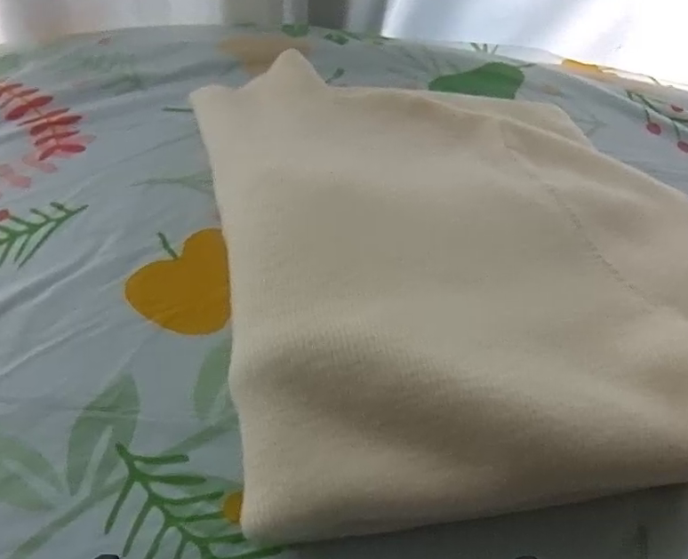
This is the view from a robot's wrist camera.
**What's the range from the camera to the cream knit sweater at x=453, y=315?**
9.1 inches

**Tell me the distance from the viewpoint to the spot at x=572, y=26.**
21.1 inches

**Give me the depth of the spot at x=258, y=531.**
7.9 inches

